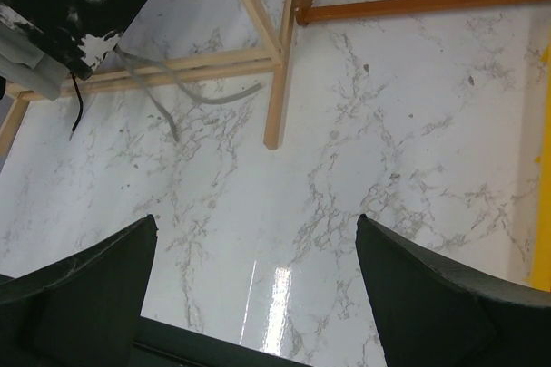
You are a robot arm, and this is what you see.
> Tell me how much farther the gripper must advance to line up with the yellow bar located at (x=542, y=261).
0.074 m
> Would you say the yellow bar located at (x=542, y=261) is left or right of the gripper?
right
> If we only count the gripper's forward direction, how far is the black-and-white mottled garment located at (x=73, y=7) from the fingertips?
0.347 m
> How far left or right of the fingertips is the black-and-white mottled garment?
0.216 m left
